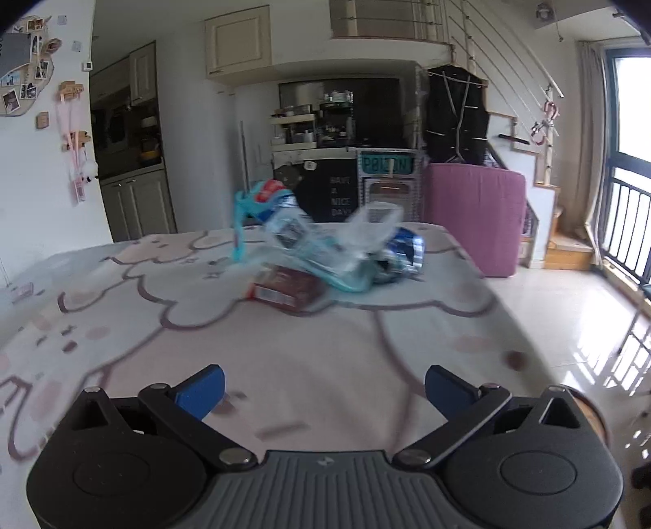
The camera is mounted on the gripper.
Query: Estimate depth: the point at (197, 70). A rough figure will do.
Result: 1595 mm
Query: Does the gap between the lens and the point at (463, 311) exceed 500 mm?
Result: nope
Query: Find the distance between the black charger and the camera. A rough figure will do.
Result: can't see any black charger
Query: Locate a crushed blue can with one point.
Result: (400, 254)
